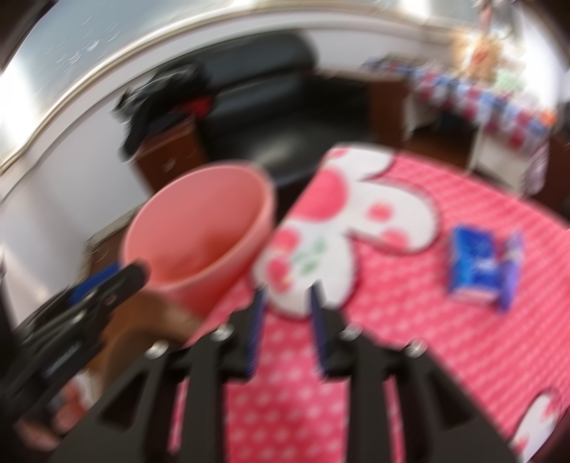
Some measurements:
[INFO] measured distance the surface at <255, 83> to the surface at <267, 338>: 1.04 metres.
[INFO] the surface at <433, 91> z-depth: 0.82 metres.
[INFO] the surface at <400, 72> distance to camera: 0.94 metres.
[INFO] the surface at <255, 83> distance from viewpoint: 0.83 metres.
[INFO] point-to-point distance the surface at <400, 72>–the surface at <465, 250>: 1.40 metres.
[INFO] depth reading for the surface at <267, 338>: 0.17 metres.
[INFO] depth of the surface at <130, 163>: 1.02 metres.
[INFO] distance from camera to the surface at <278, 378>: 0.15 metres.
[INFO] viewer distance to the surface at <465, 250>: 0.16 metres.
